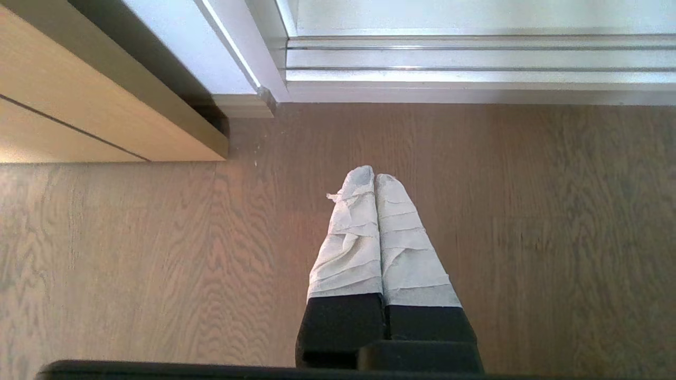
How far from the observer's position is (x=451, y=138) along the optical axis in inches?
24.84

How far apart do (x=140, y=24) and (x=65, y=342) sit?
1.830 ft

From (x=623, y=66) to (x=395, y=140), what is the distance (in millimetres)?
391

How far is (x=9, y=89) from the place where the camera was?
36.0 centimetres

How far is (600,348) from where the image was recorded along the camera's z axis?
55.8 centimetres

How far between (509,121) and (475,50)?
0.144 metres

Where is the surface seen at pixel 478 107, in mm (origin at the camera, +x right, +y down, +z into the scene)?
(252, -161, 639)

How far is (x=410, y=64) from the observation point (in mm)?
592

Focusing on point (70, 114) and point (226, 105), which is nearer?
point (70, 114)

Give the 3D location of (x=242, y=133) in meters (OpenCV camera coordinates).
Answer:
(-0.190, -0.115, 0.648)

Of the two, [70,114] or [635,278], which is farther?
[635,278]

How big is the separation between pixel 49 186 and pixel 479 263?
813 millimetres

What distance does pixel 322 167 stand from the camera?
63.2cm

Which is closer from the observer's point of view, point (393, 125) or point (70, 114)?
point (70, 114)

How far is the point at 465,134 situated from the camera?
631 millimetres

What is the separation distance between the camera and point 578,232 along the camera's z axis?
23.30 inches

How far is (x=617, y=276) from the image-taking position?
57.6 cm

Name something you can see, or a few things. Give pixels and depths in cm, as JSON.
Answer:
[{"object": "beige wooden cabinet", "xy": [78, 106], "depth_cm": 39.9}]
